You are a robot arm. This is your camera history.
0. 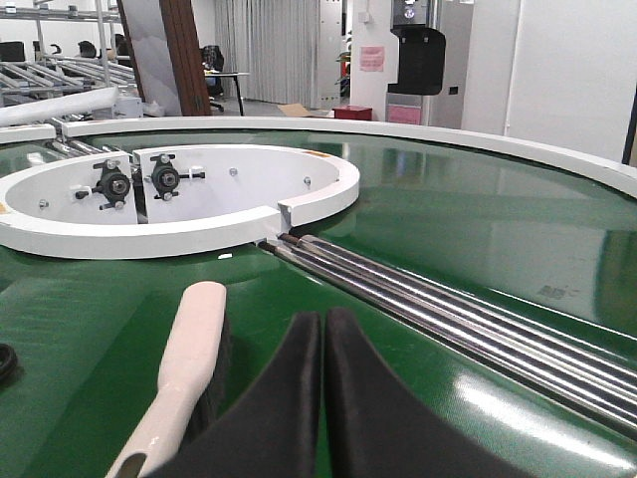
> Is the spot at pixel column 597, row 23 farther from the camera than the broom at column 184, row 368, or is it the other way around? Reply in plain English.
The spot at pixel column 597, row 23.
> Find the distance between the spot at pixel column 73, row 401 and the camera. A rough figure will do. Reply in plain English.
The depth is 379 mm.
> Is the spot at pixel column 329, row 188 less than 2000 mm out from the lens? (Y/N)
Y
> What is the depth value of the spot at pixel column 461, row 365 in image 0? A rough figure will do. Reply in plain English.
420 mm, roughly.
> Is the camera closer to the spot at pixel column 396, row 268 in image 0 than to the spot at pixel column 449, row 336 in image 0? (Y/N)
N
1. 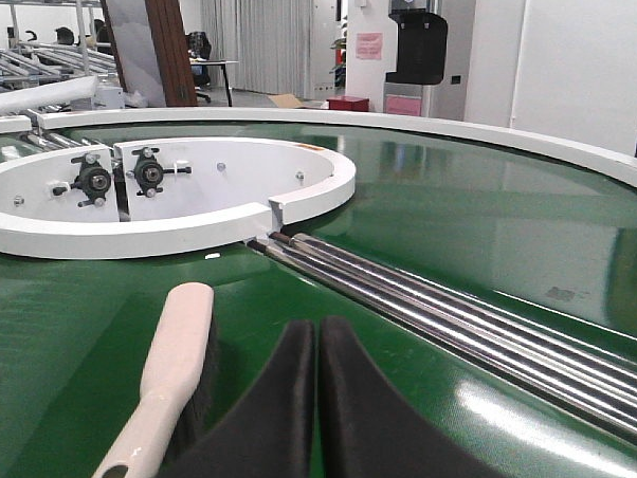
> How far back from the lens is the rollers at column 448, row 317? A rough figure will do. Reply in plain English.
Its depth is about 505 mm.
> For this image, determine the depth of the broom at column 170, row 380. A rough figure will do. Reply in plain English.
It's 317 mm away.
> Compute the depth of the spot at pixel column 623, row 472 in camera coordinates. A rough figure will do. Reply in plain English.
I'd say 328 mm.
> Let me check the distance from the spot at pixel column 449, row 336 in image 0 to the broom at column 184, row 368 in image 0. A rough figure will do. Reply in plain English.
The distance is about 252 mm.
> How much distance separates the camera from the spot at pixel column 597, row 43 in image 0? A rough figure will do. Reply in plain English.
The depth is 3071 mm.
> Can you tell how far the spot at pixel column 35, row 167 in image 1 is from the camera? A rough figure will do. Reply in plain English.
I'd say 931 mm.
